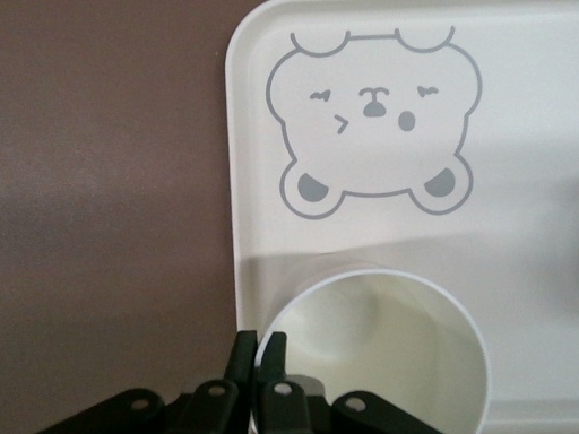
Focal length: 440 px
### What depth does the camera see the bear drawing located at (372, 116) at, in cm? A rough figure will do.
Depth: 21 cm.

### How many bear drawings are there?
There is one bear drawing.

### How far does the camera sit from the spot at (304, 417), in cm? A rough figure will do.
That's 11 cm.

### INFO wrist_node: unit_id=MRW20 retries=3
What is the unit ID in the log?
MRW20

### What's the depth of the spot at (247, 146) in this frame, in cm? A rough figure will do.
It's roughly 21 cm from the lens.

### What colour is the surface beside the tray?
The surface beside the tray is brown.

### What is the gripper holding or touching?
The gripper is at the rim of a white cup.

